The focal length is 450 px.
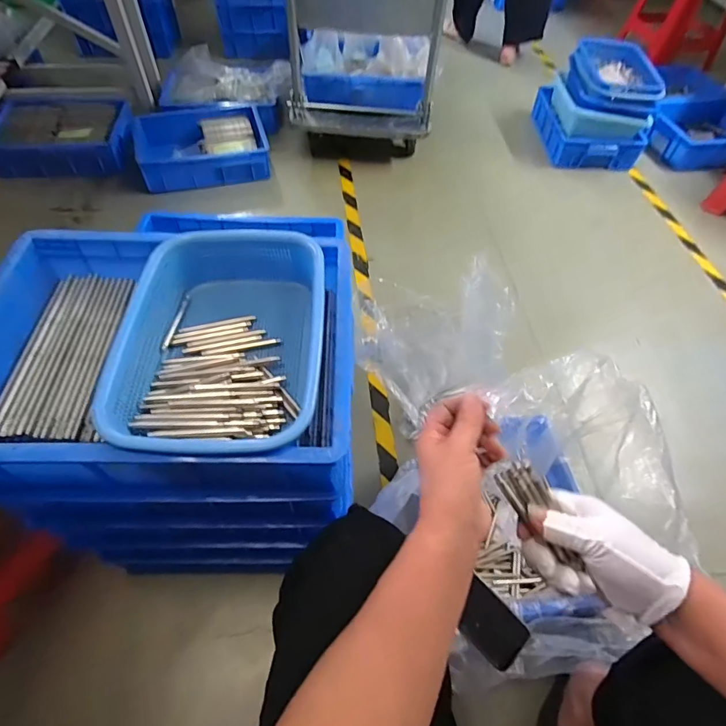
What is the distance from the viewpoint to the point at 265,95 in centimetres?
158.1

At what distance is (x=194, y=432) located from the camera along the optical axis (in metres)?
0.454

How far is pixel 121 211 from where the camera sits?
4.446 feet

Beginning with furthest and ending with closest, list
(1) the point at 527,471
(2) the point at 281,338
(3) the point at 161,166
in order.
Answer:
(3) the point at 161,166, (2) the point at 281,338, (1) the point at 527,471

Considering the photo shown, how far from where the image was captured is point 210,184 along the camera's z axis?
4.745 ft

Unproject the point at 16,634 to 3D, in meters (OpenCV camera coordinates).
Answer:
(-0.534, 0.419, 0.695)

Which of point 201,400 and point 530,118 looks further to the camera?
point 530,118

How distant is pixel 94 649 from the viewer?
0.738 meters

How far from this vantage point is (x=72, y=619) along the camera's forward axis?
737 millimetres

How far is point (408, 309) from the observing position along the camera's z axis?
3.884 feet

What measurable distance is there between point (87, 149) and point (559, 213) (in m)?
1.521

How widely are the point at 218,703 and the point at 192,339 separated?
64.3 centimetres

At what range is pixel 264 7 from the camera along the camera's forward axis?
182.2 centimetres

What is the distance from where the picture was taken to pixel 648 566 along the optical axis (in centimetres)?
34.3

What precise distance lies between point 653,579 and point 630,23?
2.611 metres

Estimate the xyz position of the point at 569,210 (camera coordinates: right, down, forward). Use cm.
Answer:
(67.6, -49.8, 147.5)

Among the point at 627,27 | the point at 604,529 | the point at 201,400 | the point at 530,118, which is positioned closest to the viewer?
the point at 604,529

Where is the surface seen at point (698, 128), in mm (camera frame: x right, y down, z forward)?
(1318, -920, 1771)

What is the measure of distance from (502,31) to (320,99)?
1.041m

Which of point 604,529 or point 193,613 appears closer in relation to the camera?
point 604,529

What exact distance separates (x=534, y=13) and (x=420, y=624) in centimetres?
234.4

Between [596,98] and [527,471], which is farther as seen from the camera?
[596,98]

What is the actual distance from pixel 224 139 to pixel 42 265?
3.643 feet
